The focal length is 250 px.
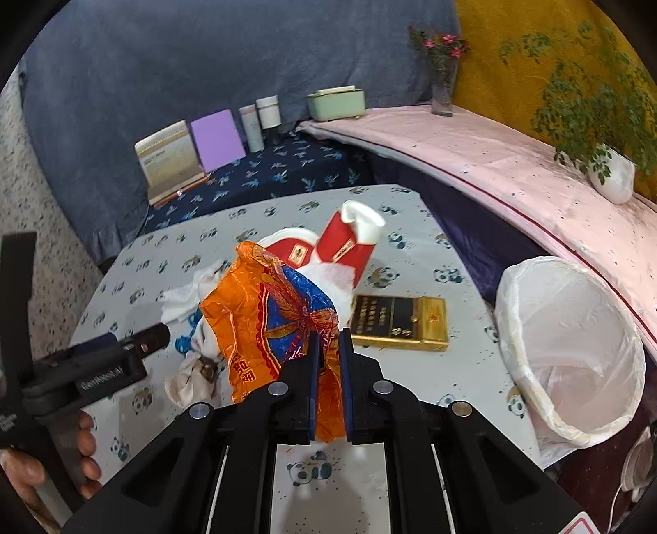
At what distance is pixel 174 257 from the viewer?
0.387 meters

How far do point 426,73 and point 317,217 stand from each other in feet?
3.455

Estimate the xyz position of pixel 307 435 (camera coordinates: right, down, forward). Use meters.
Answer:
(-0.007, 0.046, 0.063)

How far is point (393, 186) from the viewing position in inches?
17.94

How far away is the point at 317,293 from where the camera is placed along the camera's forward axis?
0.129 m

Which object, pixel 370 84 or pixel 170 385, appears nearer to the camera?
pixel 170 385

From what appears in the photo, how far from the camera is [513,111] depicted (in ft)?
2.145

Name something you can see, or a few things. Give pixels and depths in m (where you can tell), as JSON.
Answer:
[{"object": "orange wrapper", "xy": [263, 325], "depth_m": 0.151}, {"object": "lined bin", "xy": [575, 341]}]

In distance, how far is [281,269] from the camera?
145 mm

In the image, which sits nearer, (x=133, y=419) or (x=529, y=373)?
(x=529, y=373)

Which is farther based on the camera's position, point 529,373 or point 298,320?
point 529,373

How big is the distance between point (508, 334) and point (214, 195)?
2.277ft

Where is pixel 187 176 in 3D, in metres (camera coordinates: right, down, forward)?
(-0.469, -0.328, 0.695)

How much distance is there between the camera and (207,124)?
0.739m

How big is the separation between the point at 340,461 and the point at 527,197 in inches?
17.02

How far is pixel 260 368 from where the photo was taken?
14.3 cm

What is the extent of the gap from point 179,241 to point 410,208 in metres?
0.421

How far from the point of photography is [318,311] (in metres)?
0.124
